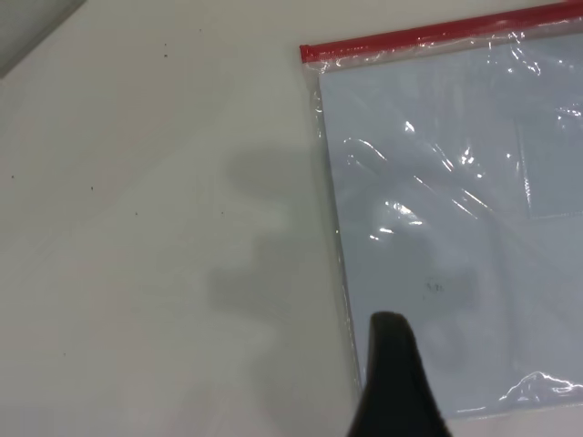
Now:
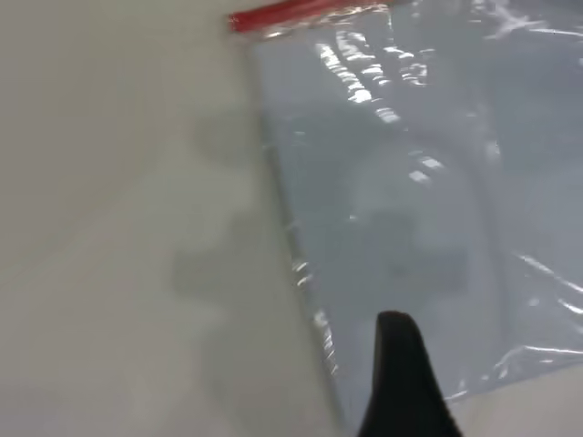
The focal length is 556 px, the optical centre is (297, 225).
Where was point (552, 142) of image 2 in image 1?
out of view
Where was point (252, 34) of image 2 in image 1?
[319, 68]
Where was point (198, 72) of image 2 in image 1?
[267, 97]
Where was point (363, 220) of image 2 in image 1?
[400, 241]
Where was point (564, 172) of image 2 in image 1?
out of view
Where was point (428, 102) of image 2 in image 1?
[469, 141]
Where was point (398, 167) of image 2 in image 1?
[437, 197]
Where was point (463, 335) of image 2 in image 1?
[483, 356]
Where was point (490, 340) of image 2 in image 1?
[508, 363]
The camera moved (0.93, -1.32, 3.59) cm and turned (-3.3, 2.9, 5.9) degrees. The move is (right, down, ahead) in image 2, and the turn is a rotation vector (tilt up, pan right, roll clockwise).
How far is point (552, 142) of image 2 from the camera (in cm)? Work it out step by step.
Same point in image 1: out of view, so can't triangulate
Depth by eye: about 31.1 cm
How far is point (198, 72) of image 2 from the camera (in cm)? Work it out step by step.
Same point in image 1: (267, 97)
Lens distortion: small
With the camera's turn undone = (267, 97) rotated by (3.3, -2.9, -5.9) degrees = (223, 67)
Shift in x = 223 - 198 = 25 px
Pixels from centre = 223 - 297 = -74 px
Depth = (focal length * move right - pixels from centre * move ahead) / shift = (556 * 0.93 - (-74) * 3.59) / 25 = (517.08 - (-265.66)) / 25 = 782.74 / 25 = 31.3 cm
